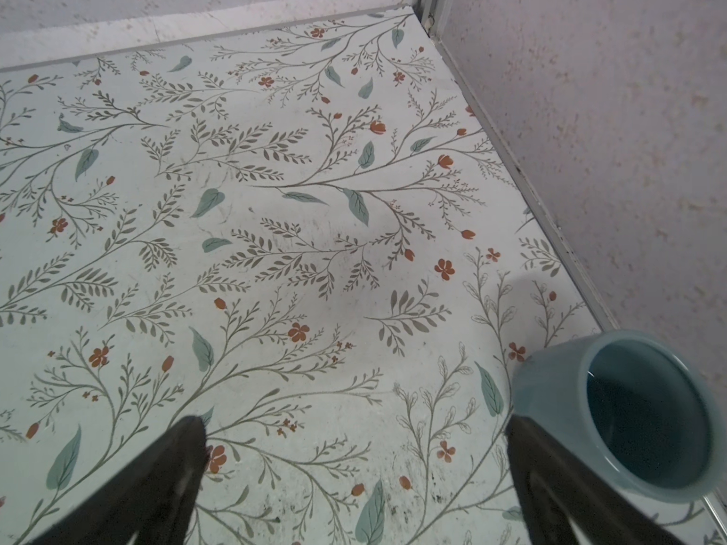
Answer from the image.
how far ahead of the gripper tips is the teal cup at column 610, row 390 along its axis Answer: 9.8 centimeters forward.
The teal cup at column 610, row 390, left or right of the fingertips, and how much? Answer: 17.7 centimeters to the right, approximately.
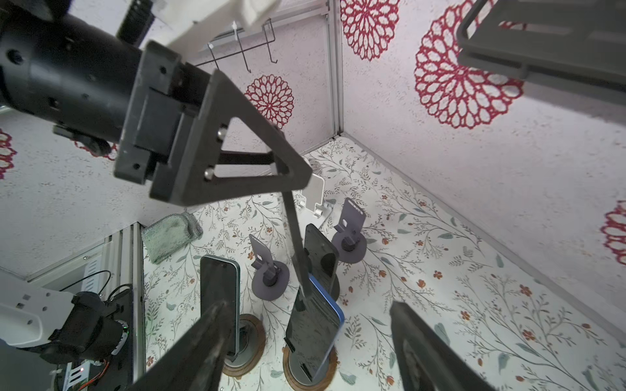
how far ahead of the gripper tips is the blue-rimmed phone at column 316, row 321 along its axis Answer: 12.0 centimeters forward.
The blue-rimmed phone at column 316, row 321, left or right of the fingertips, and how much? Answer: 0.6 centimeters to the right, approximately.
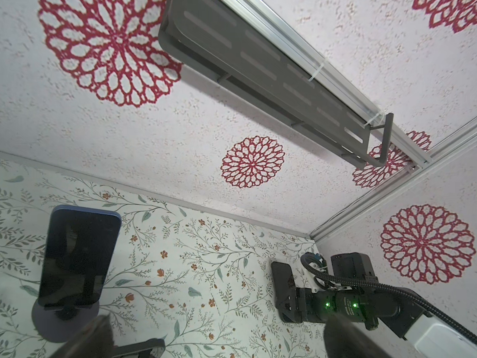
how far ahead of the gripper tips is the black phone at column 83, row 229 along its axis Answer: 15.2 centimeters forward.
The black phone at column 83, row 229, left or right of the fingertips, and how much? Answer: 16.2 centimeters to the left, approximately.
